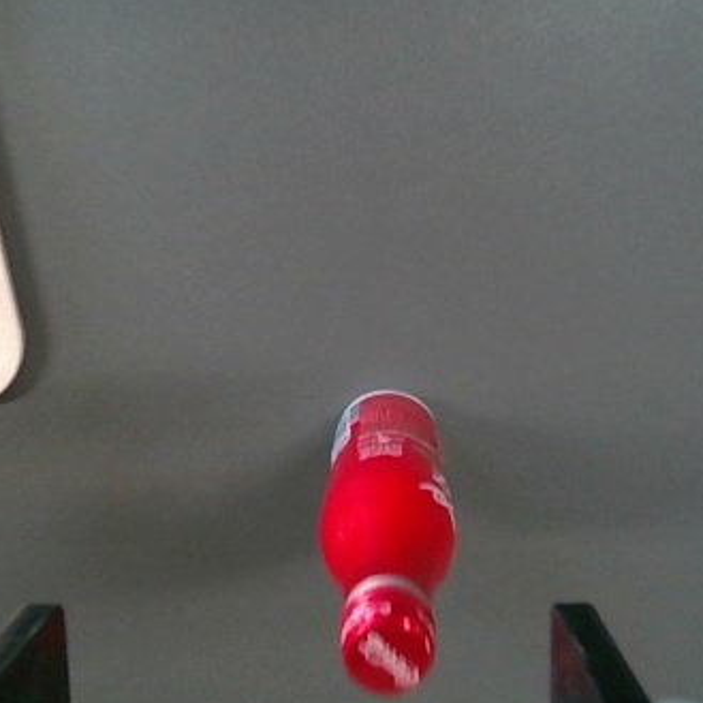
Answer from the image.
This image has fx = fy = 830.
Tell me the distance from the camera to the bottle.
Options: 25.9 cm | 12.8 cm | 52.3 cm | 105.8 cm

25.9 cm

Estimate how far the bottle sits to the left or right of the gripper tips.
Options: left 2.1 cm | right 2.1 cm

right 2.1 cm

